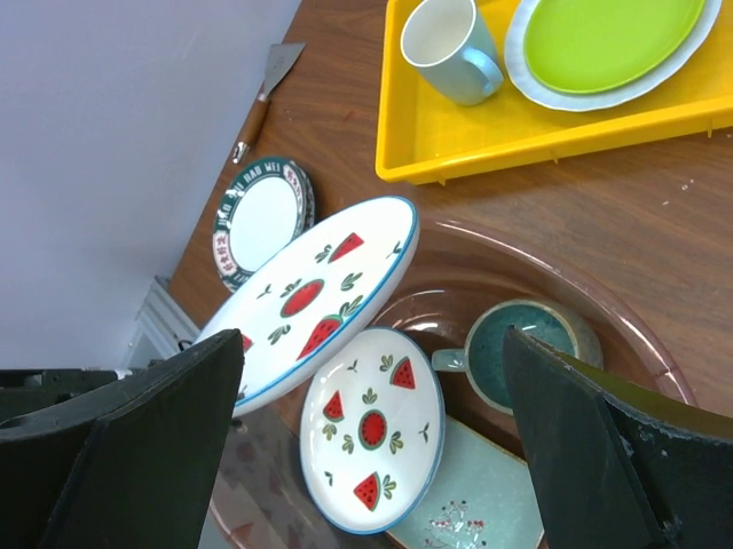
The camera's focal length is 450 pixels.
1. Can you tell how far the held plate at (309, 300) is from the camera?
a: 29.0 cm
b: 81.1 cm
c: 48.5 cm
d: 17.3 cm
a: 29.0 cm
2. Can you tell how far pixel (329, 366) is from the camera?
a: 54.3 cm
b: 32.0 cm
a: 54.3 cm
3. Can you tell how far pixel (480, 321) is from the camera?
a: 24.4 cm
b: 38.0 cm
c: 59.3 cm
b: 38.0 cm
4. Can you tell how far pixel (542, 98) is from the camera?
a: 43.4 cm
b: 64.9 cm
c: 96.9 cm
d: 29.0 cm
a: 43.4 cm
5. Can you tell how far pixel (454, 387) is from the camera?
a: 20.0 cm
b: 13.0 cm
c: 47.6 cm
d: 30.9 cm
c: 47.6 cm
